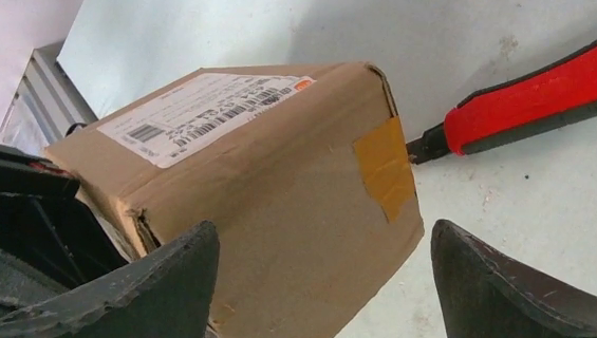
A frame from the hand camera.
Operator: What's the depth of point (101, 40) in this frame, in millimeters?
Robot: Around 545 millimeters
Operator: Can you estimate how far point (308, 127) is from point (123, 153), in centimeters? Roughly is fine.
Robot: Around 8 centimeters
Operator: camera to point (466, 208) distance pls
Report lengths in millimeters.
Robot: Around 261 millimeters
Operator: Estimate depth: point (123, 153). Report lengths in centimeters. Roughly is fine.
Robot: Around 19 centimeters
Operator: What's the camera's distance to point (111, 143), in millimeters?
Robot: Around 209 millimeters
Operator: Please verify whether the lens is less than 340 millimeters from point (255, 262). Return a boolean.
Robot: True
